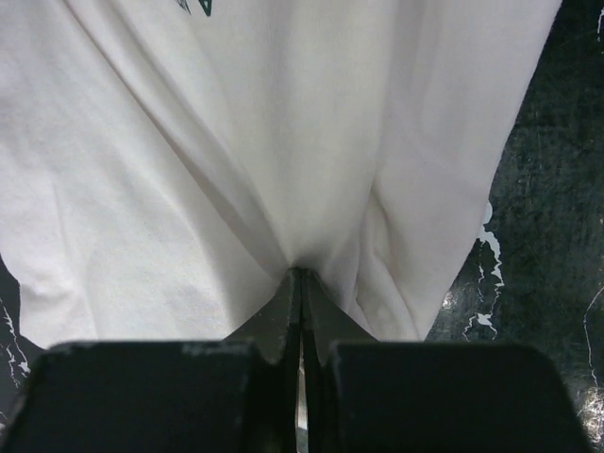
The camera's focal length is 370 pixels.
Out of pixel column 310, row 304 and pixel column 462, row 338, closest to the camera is pixel column 310, row 304.
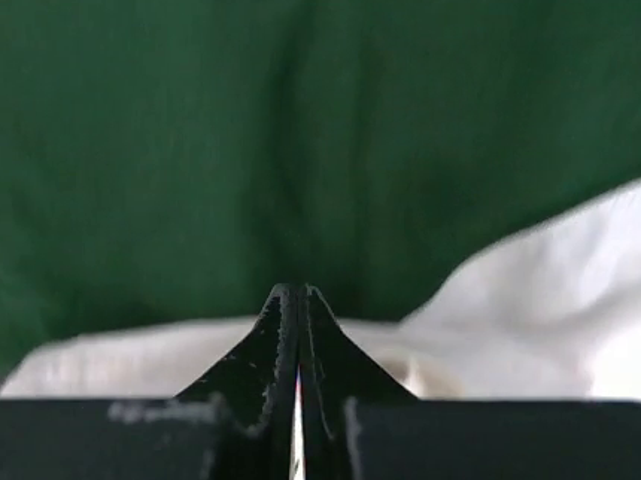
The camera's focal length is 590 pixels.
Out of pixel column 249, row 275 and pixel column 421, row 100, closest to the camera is pixel column 421, row 100.
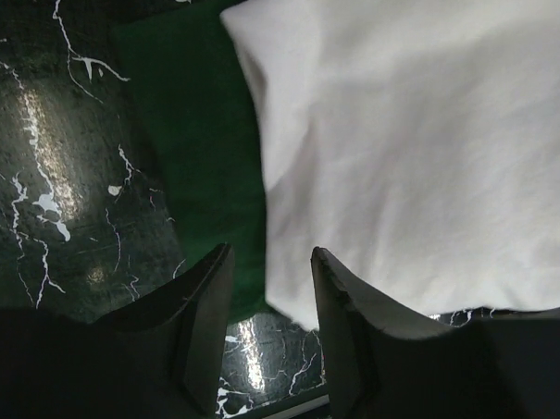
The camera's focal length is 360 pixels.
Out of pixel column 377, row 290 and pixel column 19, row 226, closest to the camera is pixel column 377, row 290.
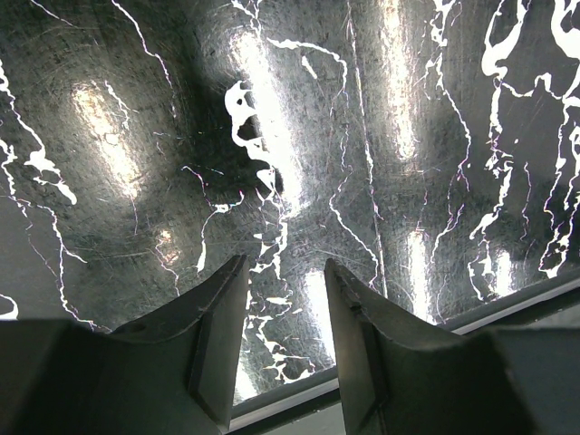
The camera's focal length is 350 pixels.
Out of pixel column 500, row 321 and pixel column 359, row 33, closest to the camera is pixel column 359, row 33.
